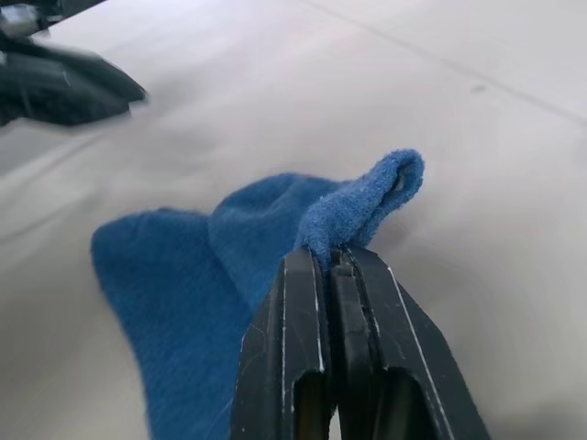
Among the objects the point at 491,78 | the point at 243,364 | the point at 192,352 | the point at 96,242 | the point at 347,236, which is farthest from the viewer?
the point at 491,78

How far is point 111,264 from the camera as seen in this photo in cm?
18.0

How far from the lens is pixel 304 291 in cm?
6.9

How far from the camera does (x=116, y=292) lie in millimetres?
173

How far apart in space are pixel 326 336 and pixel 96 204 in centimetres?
22.8

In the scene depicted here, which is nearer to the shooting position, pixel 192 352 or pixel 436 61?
pixel 192 352

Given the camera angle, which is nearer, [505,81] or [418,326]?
[418,326]

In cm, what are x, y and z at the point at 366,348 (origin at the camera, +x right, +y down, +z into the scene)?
(1.3, 2.2, 6.0)

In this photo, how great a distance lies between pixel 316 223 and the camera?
9.1cm

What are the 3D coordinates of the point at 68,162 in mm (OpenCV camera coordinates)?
(-171, -44, 279)

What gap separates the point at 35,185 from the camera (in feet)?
0.89

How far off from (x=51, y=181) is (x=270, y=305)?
0.893 ft

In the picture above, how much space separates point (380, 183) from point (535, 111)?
0.591ft

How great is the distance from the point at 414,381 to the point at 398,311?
0.042 ft

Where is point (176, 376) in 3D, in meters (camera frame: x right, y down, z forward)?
(-0.043, 0.060, 0.138)

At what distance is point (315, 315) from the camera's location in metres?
0.06

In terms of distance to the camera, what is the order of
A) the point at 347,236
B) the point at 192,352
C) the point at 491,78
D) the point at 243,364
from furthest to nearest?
the point at 491,78, the point at 192,352, the point at 347,236, the point at 243,364

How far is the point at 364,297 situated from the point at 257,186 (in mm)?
117

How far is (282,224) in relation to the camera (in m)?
0.13

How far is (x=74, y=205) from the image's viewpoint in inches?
9.75

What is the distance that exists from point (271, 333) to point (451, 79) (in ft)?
0.80

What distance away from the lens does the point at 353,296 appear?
0.225 feet

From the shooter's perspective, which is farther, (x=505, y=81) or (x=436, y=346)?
(x=505, y=81)
